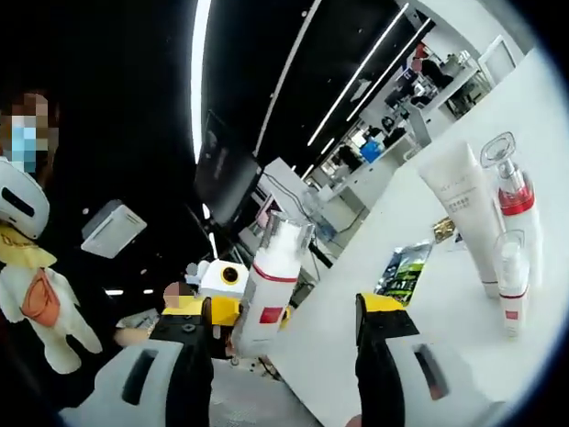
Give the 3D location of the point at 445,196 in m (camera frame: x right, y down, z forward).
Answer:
(0.141, -0.015, 0.126)

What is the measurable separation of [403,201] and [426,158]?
0.327m

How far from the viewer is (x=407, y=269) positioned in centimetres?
31.6

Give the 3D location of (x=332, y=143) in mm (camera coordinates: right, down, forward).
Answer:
(1450, -2096, 5456)

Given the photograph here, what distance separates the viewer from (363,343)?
6.8 cm

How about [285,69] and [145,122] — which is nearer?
[145,122]

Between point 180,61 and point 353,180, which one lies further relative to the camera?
point 353,180

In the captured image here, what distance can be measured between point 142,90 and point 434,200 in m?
2.440

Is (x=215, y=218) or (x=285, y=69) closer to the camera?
(x=215, y=218)

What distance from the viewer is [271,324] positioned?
12.7 centimetres

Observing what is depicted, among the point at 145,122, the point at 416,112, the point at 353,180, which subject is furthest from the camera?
the point at 353,180

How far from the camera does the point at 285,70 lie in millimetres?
2453

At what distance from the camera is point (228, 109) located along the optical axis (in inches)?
101.85

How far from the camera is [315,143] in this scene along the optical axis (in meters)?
5.280

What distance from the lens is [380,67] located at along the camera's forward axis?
3.813 meters

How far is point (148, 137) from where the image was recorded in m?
1.827

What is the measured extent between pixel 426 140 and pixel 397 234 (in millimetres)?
1716

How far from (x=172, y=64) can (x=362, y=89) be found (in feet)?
16.266

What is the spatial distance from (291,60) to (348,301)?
3181 mm

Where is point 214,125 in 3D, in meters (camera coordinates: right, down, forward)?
(-0.291, -0.367, 0.712)

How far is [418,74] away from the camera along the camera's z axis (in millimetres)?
2763

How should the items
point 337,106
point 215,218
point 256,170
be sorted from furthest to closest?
point 337,106, point 215,218, point 256,170

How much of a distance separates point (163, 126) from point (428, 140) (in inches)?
117.66
